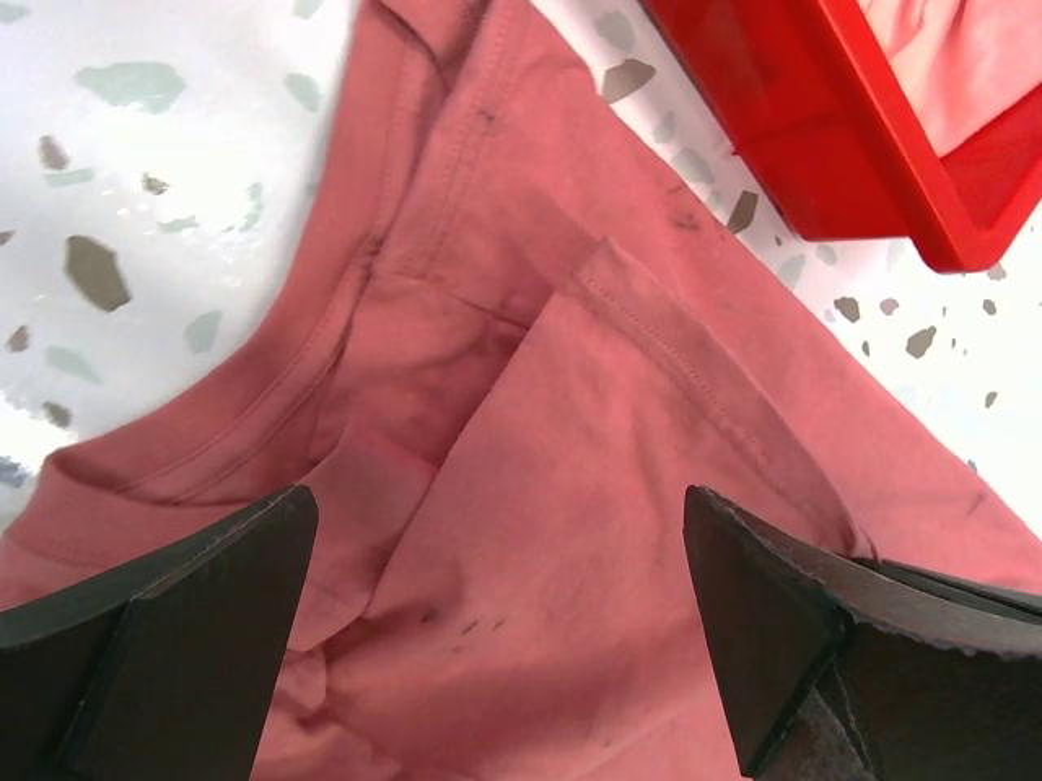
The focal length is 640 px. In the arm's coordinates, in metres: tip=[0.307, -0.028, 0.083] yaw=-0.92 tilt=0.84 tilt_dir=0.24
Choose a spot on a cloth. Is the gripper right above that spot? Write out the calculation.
Cloth: pixel (518, 340)
Going straight down, the gripper lands at: (426, 455)
Gap right in the picture ≈ 0.035 m
Gap up in the picture ≈ 0.036 m
Picture right, in the arm's axes = (cos(yaw), sin(yaw)) = (cos(-0.92), sin(-0.92)) = (0.606, -0.796)
Picture up, in the arm's axes = (-sin(yaw), cos(yaw)) = (0.796, 0.606)
Move = gap right × picture right + gap up × picture up = 0.035 × (0.606, -0.796) + 0.036 × (0.796, 0.606) = (0.050, -0.006) m
New position = tip + move = (0.307, -0.028) + (0.050, -0.006) = (0.357, -0.034) m
Length of the move = √(0.050² + (-0.006)²) = 0.050 m
Lined up (within 0.02 m)? 0.050 ≥ 0.02, so no
